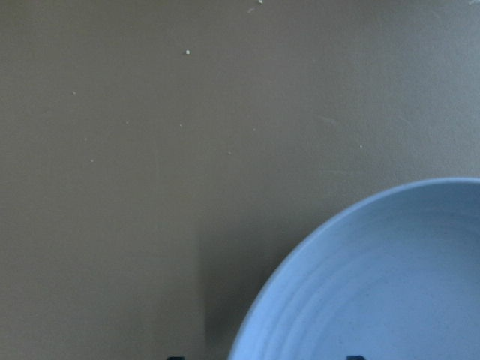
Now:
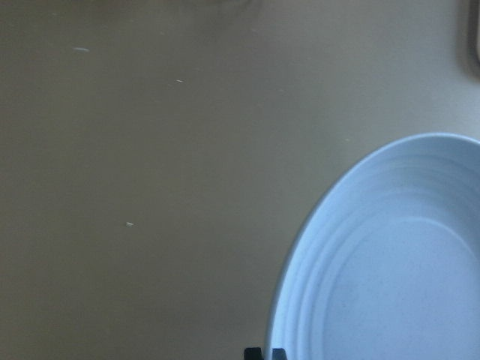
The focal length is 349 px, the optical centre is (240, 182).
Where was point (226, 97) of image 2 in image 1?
out of view
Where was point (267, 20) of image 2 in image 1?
out of view
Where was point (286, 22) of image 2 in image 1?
out of view
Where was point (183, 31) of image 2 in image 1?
out of view
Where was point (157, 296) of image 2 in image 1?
out of view
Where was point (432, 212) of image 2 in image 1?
out of view
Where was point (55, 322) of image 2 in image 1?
out of view
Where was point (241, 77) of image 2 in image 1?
out of view
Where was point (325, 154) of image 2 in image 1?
out of view
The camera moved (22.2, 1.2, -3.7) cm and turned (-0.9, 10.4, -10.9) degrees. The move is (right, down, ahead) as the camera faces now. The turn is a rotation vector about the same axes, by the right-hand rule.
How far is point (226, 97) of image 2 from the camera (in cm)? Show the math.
Same point in image 1: out of view, so can't triangulate
Estimated depth ≈ 29.2 cm
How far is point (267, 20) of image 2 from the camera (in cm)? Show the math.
Same point in image 1: out of view, so can't triangulate
Estimated depth ≈ 30.4 cm
